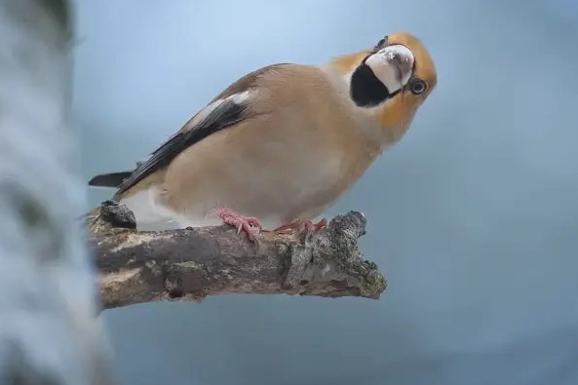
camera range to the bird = 503mm
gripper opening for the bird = 77mm
